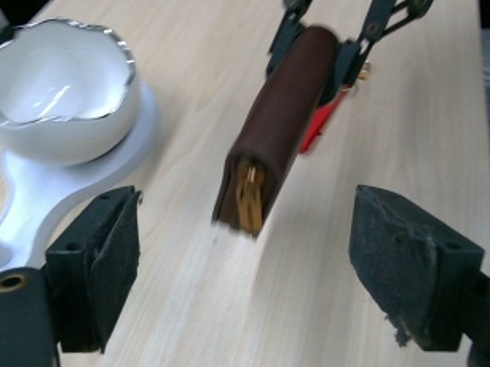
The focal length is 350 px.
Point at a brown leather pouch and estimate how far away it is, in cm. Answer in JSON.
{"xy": [262, 153], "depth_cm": 14.5}
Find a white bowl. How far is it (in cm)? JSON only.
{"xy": [53, 82], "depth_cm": 33.3}
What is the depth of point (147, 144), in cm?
33.3
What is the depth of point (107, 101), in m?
0.347
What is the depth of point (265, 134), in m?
0.148
